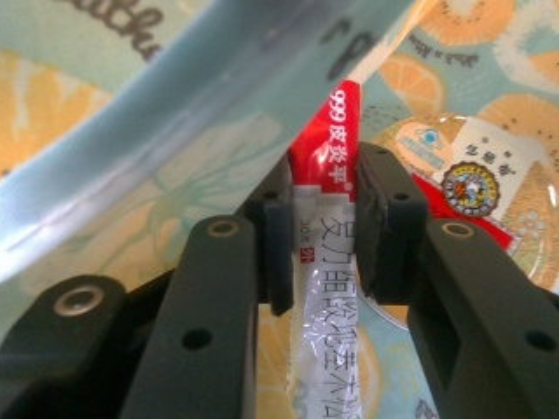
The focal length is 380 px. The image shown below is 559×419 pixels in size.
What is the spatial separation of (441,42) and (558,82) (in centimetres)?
4.9

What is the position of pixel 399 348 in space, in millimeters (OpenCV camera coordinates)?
(41, 47, 127)

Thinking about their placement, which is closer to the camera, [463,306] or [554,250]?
[463,306]

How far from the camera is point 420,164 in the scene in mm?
118

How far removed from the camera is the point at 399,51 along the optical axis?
0.502 feet

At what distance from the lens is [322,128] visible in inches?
3.75

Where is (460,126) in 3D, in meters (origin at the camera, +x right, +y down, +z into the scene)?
(0.059, -0.027, 0.121)

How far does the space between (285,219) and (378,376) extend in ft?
0.247

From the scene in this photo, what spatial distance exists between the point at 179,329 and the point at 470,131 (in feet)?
0.357

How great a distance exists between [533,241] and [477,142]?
1.38 inches

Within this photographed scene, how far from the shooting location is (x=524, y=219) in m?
0.113

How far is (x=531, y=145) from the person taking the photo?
0.142m

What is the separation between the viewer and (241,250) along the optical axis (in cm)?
7.2

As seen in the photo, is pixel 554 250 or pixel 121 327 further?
pixel 554 250

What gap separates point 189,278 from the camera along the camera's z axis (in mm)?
66

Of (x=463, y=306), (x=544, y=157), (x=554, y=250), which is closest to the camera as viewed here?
(x=463, y=306)

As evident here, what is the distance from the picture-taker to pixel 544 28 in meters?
0.153
